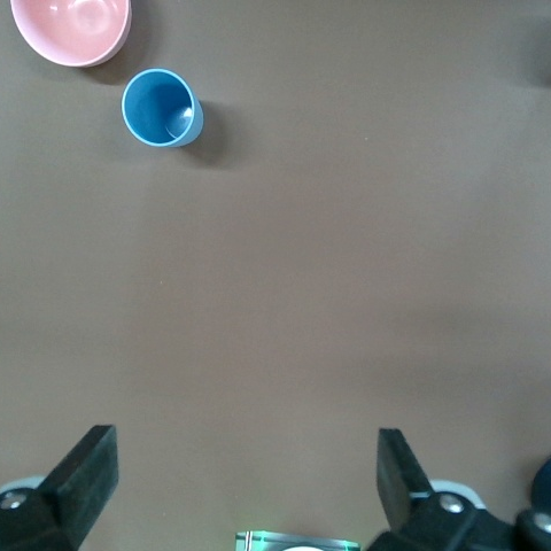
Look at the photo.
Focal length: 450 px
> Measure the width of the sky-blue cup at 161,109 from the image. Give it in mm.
Roughly 85 mm
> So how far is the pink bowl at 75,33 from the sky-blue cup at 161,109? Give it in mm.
Roughly 140 mm
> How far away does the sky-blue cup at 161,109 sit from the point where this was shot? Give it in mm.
Roughly 554 mm
